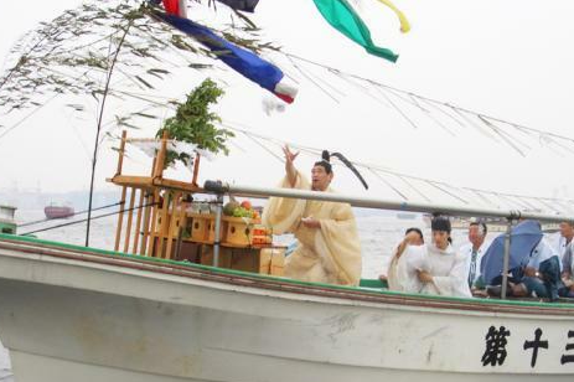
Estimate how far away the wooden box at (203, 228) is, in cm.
621.5
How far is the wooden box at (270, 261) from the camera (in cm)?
648.0
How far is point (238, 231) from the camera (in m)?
6.219
